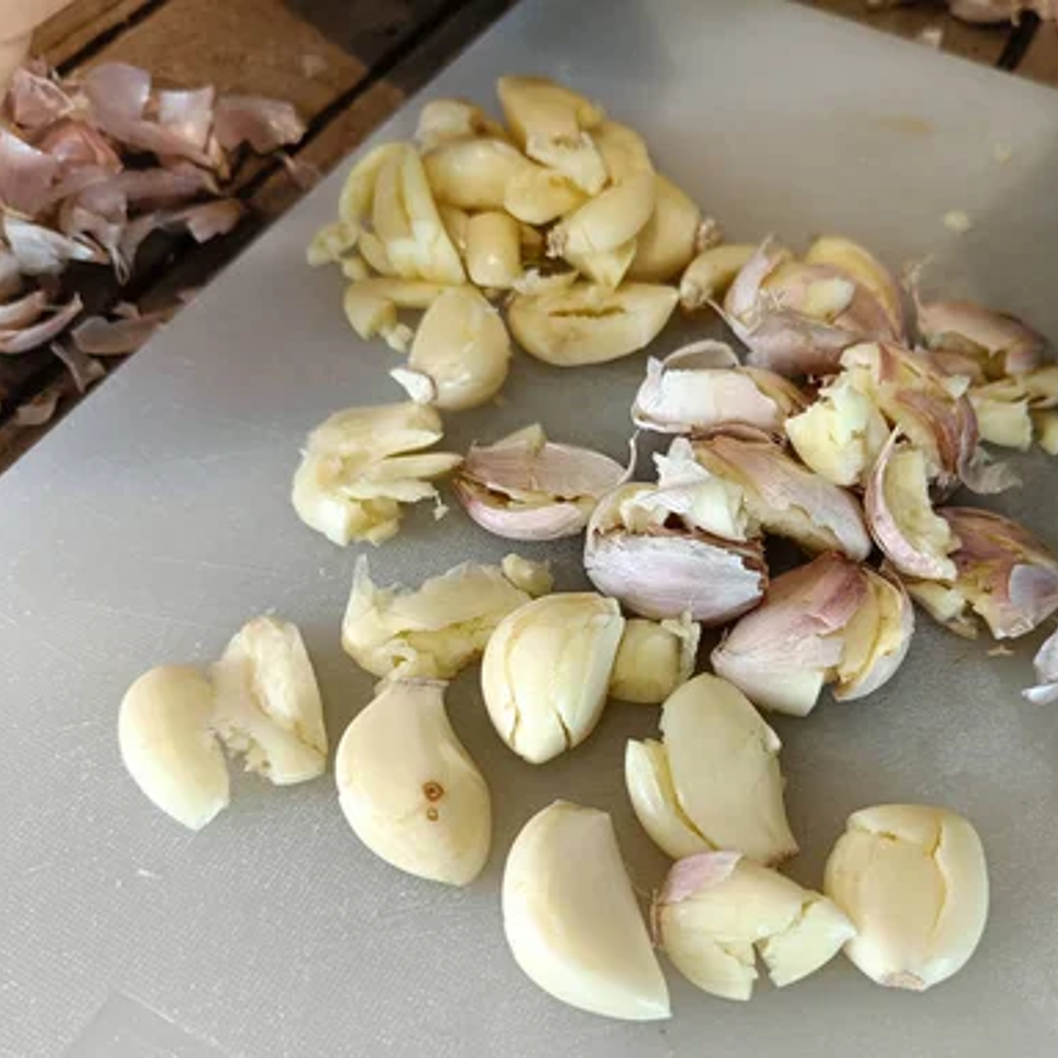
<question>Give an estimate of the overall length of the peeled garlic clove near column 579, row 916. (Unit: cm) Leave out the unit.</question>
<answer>2.8</answer>
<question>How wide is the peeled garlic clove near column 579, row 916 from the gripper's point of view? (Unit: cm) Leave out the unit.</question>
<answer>1.7</answer>
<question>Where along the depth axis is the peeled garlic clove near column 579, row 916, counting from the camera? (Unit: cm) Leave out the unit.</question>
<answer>28.1</answer>
